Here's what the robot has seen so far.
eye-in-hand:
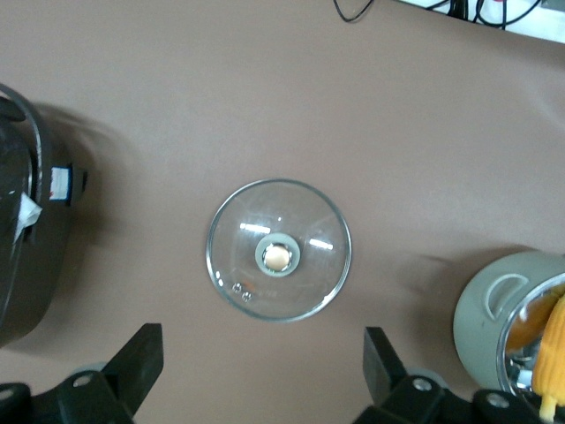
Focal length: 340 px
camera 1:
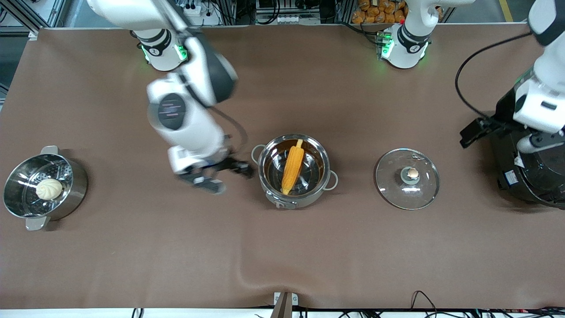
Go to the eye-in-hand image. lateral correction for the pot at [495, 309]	right
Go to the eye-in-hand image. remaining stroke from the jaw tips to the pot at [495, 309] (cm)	30
